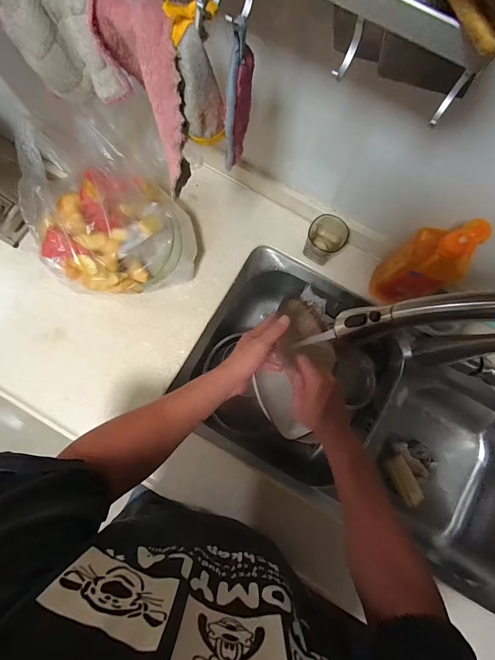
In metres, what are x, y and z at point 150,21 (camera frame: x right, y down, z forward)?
(-0.079, -0.251, 0.263)

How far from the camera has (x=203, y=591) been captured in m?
0.30

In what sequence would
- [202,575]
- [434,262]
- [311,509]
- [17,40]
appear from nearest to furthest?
[202,575], [17,40], [434,262], [311,509]

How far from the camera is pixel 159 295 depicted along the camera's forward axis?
64.7 centimetres

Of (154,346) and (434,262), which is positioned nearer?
(434,262)

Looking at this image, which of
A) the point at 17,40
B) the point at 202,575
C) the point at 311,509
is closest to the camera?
the point at 202,575

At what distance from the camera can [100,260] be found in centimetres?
52.9

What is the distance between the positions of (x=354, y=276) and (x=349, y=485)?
1.320ft

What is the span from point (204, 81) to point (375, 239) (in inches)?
17.45

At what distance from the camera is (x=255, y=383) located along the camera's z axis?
26.43 inches

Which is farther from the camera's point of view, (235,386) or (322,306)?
(322,306)

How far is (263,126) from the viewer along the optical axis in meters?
0.53

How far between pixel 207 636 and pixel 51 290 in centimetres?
62.4

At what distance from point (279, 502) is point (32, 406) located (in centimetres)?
49.8

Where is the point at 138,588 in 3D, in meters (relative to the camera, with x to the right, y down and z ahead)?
(-0.087, 0.206, 0.258)

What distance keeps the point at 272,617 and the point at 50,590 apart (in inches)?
7.09

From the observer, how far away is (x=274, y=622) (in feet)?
0.89

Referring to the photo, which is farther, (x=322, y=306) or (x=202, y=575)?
(x=322, y=306)

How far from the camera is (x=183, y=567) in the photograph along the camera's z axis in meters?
0.31

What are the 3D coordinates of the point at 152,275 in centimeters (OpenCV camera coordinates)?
(-17.2, -9.9, 58.8)

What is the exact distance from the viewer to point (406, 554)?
14.84 inches

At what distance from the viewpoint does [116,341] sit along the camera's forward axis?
0.64 metres

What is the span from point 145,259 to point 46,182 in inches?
7.37
